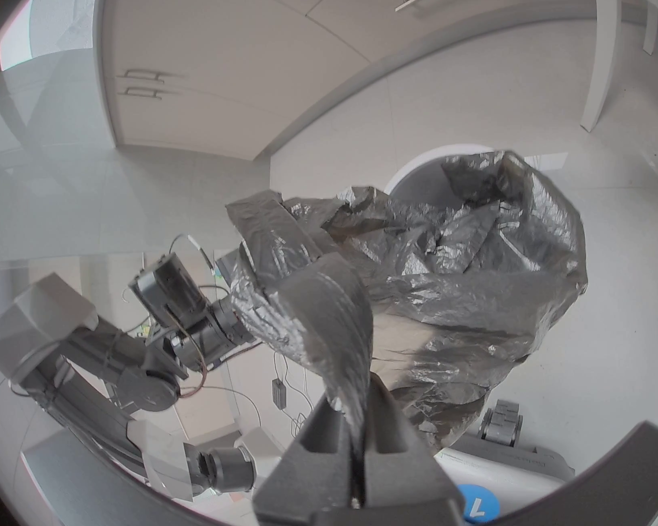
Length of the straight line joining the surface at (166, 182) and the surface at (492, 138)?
44.4 in
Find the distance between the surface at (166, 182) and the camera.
29.1 in
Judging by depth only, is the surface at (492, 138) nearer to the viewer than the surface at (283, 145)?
Yes
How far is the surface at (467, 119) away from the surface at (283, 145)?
34.6 in
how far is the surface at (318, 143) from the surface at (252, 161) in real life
17.2 in
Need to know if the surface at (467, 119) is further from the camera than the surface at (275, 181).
No
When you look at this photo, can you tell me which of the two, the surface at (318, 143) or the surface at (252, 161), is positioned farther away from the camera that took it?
The surface at (252, 161)
